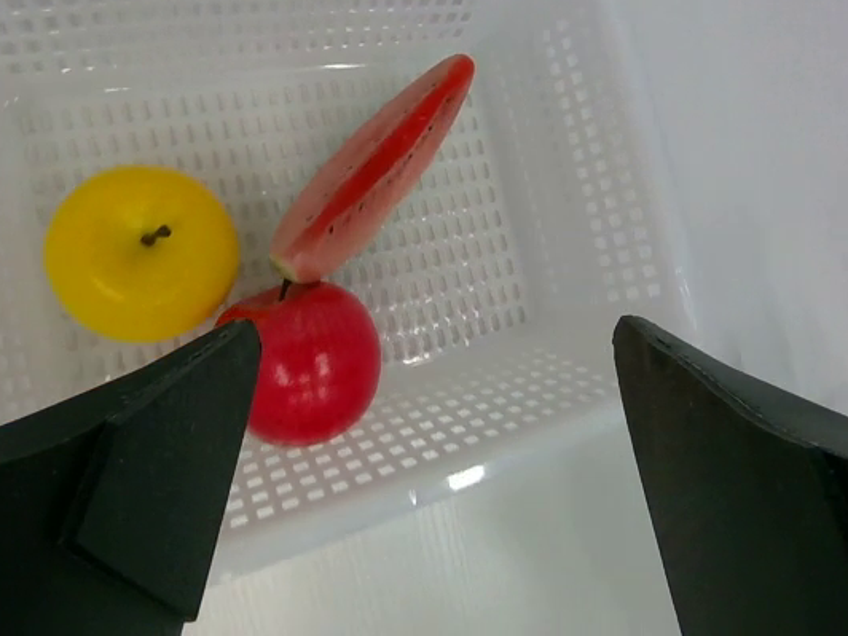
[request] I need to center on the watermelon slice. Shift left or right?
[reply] left
